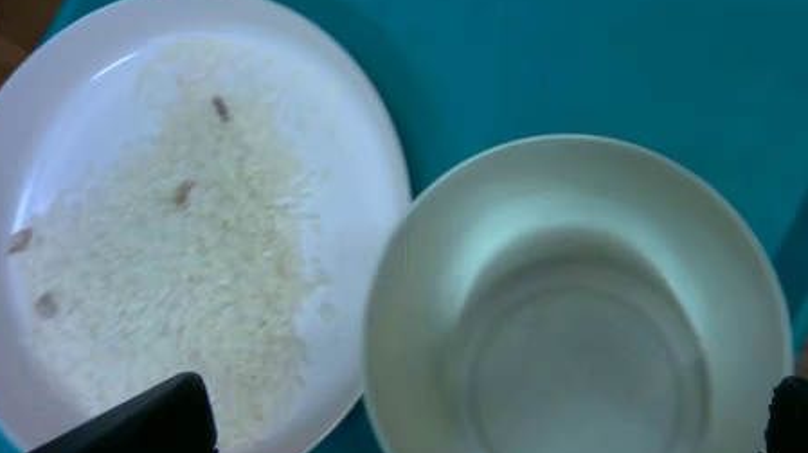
Input: Find the left/right offset of the white bowl at (578, 355) relative to the tips of the gripper. Answer in cm.
Output: It's 3.1 cm to the right.
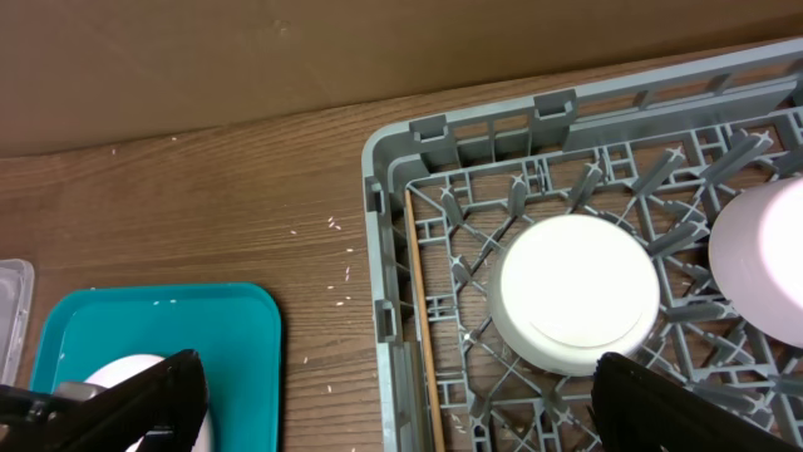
Input: Find the left/right offset of the white bowl at (572, 284) relative to the tips of the gripper. Answer in cm.
Output: It's 11.3 cm to the right.
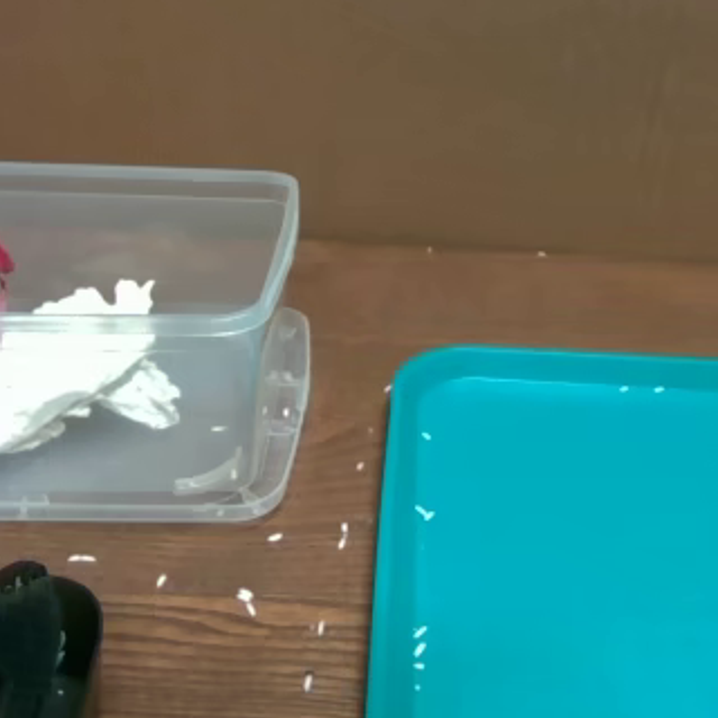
Input: Find the left/right offset of the teal tray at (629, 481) relative to the tips of the gripper. Answer in cm.
Output: It's 11.0 cm to the right.
